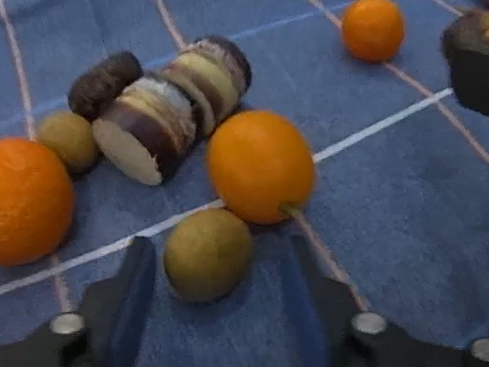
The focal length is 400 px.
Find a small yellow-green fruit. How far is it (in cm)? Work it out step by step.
Location: (209, 253)
Endpoints: (166, 274), (250, 236)
Span in pixels = √((250 - 166)² + (274 - 236)²) = 92 px
True span ≈ 2.8 cm
Distance = focal length · true span / span in pixels = 400 · 2.8 / 92 = 12.2 cm
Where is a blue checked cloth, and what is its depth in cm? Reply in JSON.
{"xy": [438, 206], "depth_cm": 13.7}
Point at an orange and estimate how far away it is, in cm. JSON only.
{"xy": [16, 188], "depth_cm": 12.1}
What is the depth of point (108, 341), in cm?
7.2
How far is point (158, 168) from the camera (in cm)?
14.2
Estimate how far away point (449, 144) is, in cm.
15.5
